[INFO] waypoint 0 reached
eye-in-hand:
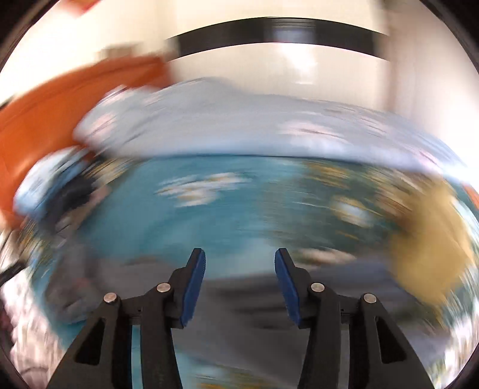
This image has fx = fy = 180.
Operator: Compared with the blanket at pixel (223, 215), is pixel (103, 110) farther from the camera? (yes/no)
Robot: yes
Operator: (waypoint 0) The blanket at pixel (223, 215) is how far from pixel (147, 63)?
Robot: Close to 162.8 cm.
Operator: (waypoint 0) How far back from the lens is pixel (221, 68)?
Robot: Roughly 139.7 cm.
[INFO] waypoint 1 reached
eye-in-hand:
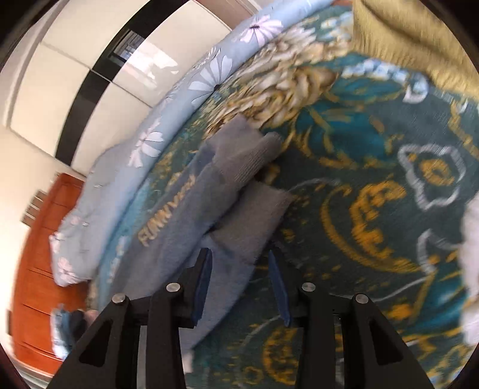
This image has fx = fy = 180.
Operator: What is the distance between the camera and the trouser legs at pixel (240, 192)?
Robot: 14.7 cm from the camera.
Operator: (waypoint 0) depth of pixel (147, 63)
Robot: Maybe 109.0 cm.
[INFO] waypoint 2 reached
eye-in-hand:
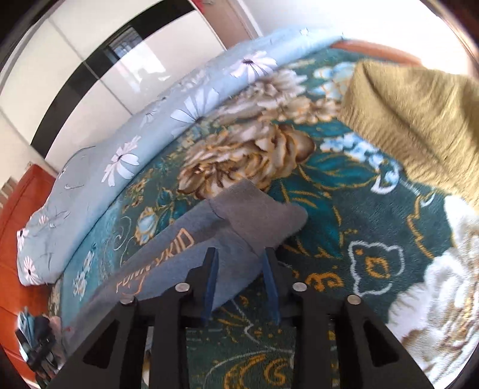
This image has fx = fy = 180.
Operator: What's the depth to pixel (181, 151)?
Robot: Maybe 37.1 cm.
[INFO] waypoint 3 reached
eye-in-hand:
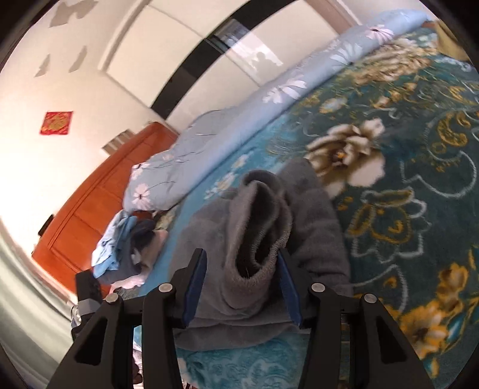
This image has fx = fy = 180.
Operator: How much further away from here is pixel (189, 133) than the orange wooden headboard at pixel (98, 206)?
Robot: The gap is 36.3 cm.
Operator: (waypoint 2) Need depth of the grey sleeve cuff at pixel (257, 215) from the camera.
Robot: It's 17.5 cm away.
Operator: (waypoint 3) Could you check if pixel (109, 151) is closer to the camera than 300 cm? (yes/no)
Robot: yes
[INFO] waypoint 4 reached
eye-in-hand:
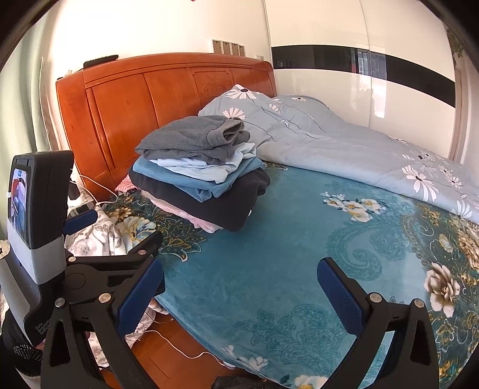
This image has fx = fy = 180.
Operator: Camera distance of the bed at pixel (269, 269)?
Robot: It's about 36.2 cm away.
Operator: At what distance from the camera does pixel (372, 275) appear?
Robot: Around 29.5 cm.
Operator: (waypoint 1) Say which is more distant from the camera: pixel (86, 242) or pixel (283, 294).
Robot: pixel (86, 242)
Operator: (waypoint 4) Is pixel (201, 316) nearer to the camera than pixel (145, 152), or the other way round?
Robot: I'd say pixel (201, 316).
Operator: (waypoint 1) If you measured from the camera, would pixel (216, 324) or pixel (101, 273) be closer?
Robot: The nearer one is pixel (216, 324).
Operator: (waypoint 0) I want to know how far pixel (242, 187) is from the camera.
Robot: It's about 44.3 cm away.
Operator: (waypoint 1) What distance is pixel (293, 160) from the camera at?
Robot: 14.4 cm from the camera.
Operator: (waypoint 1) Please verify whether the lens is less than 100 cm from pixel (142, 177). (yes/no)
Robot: yes
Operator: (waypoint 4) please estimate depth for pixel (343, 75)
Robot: 122.7 cm or so.
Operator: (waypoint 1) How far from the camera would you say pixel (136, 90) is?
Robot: Approximately 121.8 cm.
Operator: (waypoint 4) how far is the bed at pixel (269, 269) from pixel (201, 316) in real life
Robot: It's about 17.0 cm.
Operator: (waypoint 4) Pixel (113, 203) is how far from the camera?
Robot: Roughly 60.4 cm from the viewpoint.
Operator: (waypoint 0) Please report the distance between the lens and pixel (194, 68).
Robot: Looks like 142.3 cm.
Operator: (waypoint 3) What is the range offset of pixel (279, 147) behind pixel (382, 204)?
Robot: Roughly 26.2 cm farther from the camera.
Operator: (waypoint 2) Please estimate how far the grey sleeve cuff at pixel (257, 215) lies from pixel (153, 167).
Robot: I get 34.0 cm.
